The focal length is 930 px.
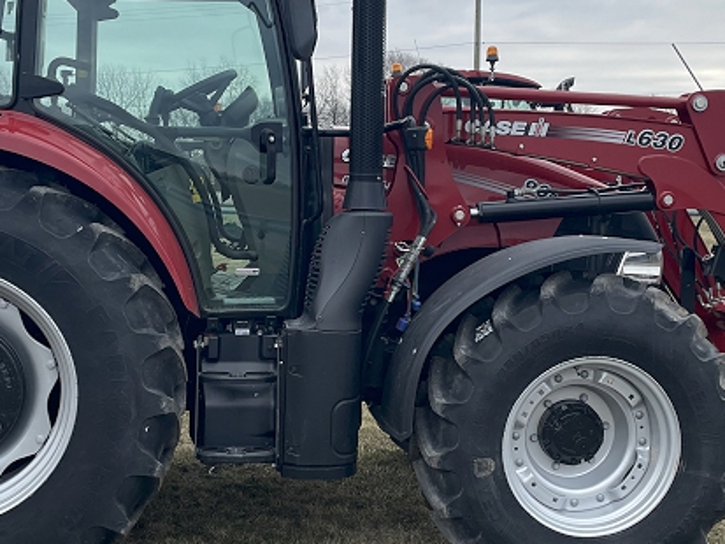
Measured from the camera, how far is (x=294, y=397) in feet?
10.5

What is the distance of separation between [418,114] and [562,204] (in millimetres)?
650

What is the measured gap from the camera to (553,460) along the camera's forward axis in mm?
3385

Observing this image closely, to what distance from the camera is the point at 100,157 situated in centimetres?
312

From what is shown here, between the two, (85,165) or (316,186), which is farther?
(316,186)

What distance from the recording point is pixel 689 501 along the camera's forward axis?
3.29 m

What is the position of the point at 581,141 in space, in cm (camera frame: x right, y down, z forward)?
(85, -51, 365)

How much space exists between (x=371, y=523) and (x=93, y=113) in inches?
77.3

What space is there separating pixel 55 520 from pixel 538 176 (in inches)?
87.2

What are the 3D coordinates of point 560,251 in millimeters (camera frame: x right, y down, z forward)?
(684, -72, 3266)

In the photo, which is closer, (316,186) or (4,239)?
(4,239)

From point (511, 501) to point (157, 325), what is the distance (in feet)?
4.39

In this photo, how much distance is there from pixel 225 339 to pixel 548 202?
1.33 m

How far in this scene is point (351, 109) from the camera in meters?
3.25

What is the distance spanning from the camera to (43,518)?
2.99 meters

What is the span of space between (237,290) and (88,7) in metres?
1.13

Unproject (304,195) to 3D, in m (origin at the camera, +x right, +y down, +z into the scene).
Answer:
(-0.22, -0.28, 3.43)

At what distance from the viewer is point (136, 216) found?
3004mm

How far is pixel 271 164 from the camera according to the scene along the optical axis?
10.9 ft

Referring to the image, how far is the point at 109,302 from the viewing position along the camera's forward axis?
293 centimetres

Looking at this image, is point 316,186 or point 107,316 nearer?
point 107,316
